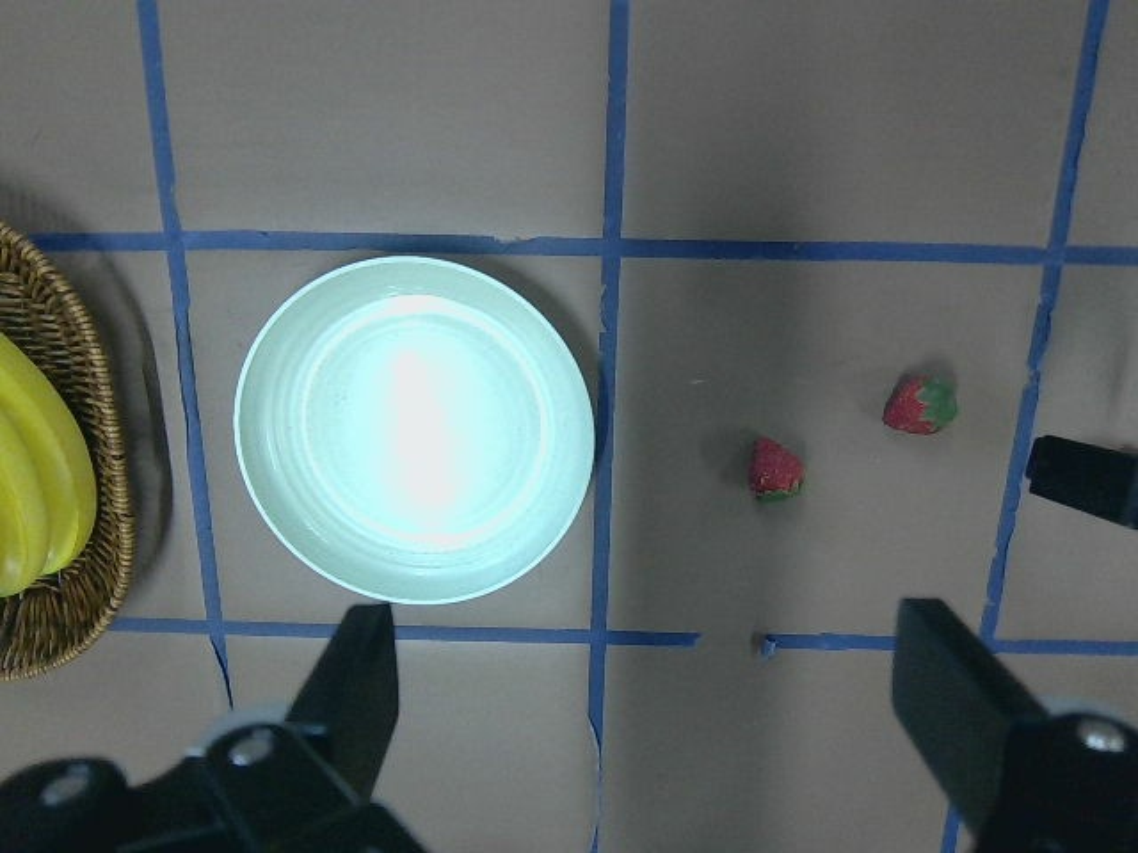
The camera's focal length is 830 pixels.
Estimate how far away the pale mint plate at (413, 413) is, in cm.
45.2
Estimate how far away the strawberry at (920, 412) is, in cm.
43.7
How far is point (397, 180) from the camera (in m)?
0.440
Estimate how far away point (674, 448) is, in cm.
47.9
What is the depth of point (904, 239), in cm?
44.5
